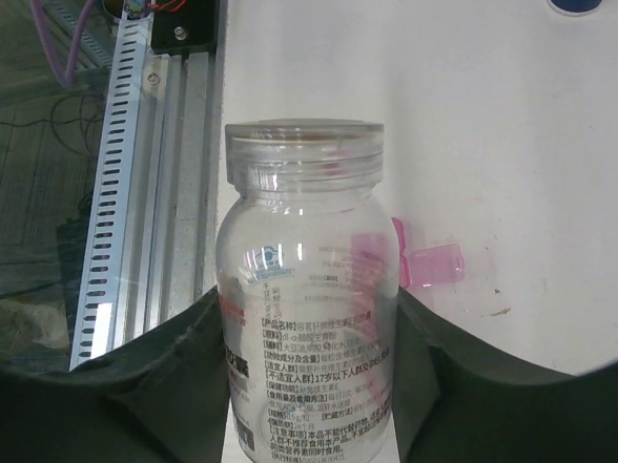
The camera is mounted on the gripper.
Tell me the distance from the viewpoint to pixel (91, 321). 36.1cm
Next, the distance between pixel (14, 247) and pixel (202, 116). 99.3cm
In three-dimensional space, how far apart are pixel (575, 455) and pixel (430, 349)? 4.2cm
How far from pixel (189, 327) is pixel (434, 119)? 32.8cm
